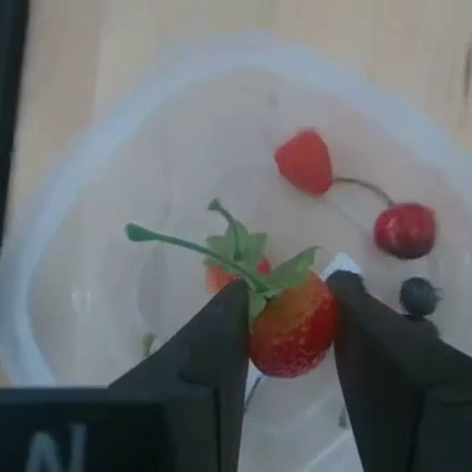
- If the small strawberry near 302,156 were knocked directly away from the glossy dark berry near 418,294, would it slide toward the left or right edge of the picture?
A. right B. left
- B
- Someone faces the lens and wants the small strawberry near 302,156. Starting from the glossy dark berry, which way should they reach, their left or right?
A. right B. left
- A
